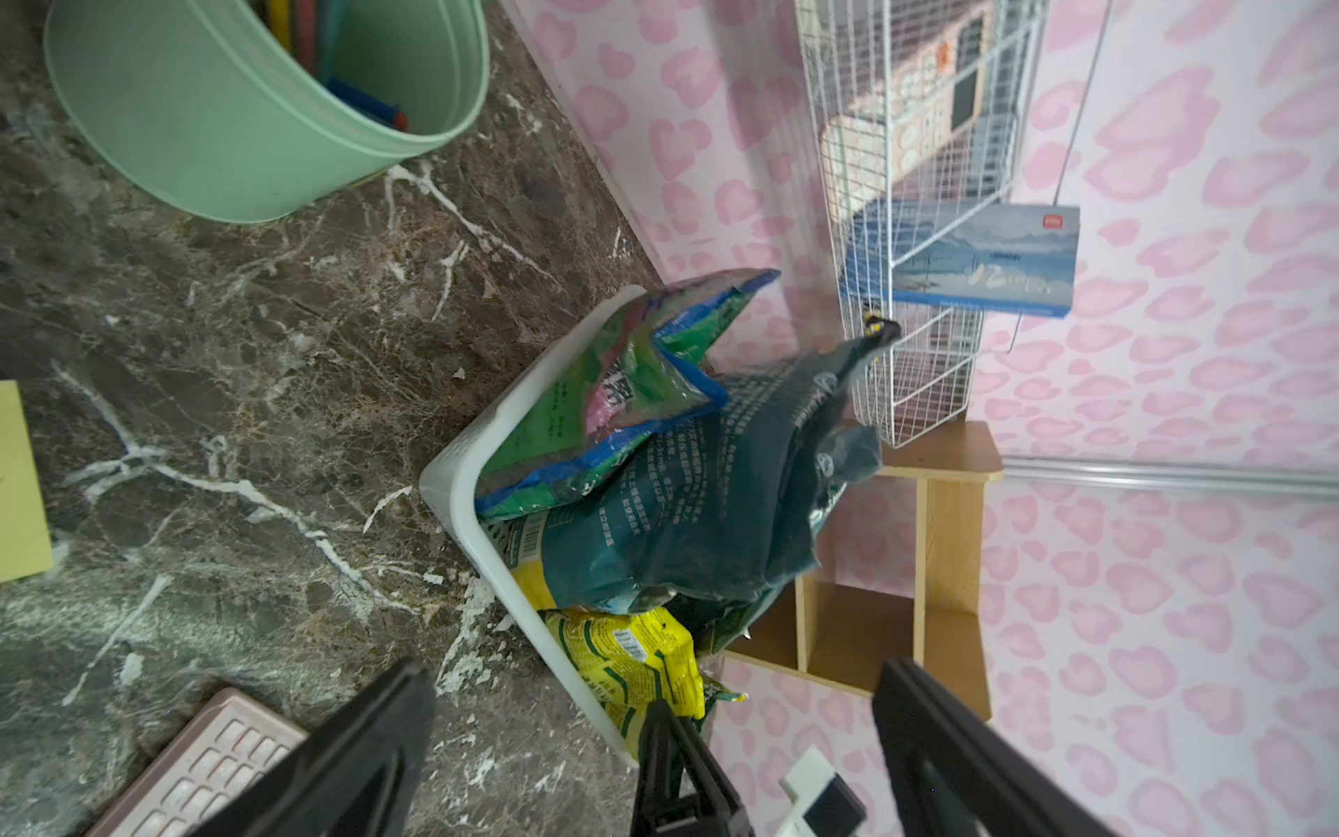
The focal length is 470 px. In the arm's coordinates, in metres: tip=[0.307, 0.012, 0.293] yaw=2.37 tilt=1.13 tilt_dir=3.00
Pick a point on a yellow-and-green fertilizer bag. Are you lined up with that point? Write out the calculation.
Yellow-and-green fertilizer bag: pixel (634, 660)
Where the gripper would land if lowered straight down: (174, 555)
Gap right in the picture ~ 0.221 m
Gap up in the picture ~ -0.096 m
Picture right, in the arm's axes = (cos(yaw), sin(yaw)) = (cos(2.37), sin(2.37)) = (-0.717, 0.697)
Picture up, in the arm's axes = (-sin(yaw), cos(yaw)) = (-0.697, -0.717)
Move = gap right * picture right + gap up * picture up = 0.221 * (-0.717, 0.697) + (-0.096) * (-0.697, -0.717) = (-0.092, 0.223) m
Target = tip + move = (0.307, 0.012) + (-0.092, 0.223) = (0.215, 0.235) m
Distance to move = sqrt((-0.092)**2 + 0.223**2) = 0.241 m
Lined up (within 0.02 m)? 0.241 >= 0.02, so no
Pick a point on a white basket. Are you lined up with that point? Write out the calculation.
White basket: pixel (471, 538)
Where the gripper would land if lowered straight down: (174, 555)
Gap right in the picture ~ 0.093 m
Gap up in the picture ~ 0.003 m
Picture right, in the arm's axes = (cos(yaw), sin(yaw)) = (cos(2.37), sin(2.37)) = (-0.717, 0.697)
Picture up, in the arm's axes = (-sin(yaw), cos(yaw)) = (-0.697, -0.717)
Move = gap right * picture right + gap up * picture up = 0.093 * (-0.717, 0.697) + 0.003 * (-0.697, -0.717) = (-0.069, 0.063) m
Target = tip + move = (0.307, 0.012) + (-0.069, 0.063) = (0.238, 0.075) m
Distance to move = sqrt((-0.069)**2 + 0.063**2) = 0.093 m
Lined up (within 0.02 m)? 0.093 >= 0.02, so no
